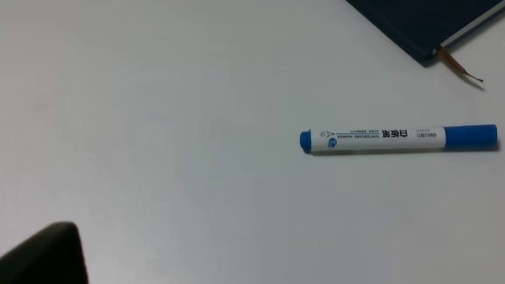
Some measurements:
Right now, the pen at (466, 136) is 11.5 in from the gripper tips.
